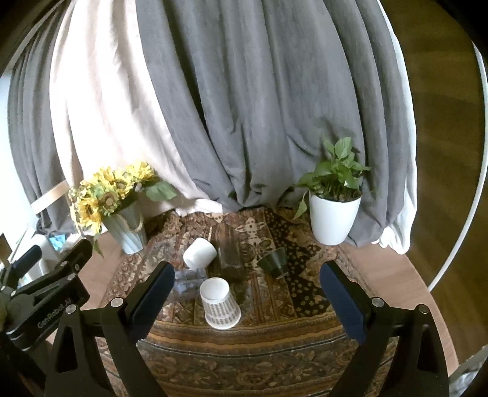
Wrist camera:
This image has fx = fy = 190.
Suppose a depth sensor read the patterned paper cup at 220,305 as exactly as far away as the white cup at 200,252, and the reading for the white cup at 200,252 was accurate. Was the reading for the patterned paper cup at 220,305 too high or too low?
Too high.
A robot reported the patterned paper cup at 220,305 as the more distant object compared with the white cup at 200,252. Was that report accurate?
No.
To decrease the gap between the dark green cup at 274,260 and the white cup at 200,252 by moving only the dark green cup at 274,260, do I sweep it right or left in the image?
Left.
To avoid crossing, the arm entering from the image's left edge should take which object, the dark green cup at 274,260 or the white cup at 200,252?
The white cup.
